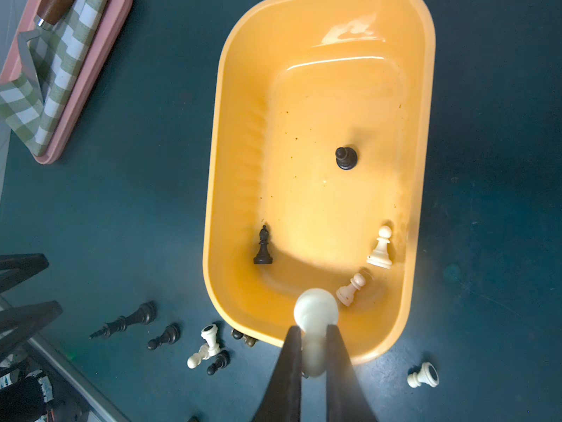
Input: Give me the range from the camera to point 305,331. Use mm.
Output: about 90 millimeters
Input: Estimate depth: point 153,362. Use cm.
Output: about 33.7 centimeters
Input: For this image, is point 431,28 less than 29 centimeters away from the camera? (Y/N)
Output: Y
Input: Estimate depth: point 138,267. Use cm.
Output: about 35.3 centimeters
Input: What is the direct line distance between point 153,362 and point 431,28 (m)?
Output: about 0.438 meters
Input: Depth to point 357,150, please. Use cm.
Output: about 21.7 centimeters
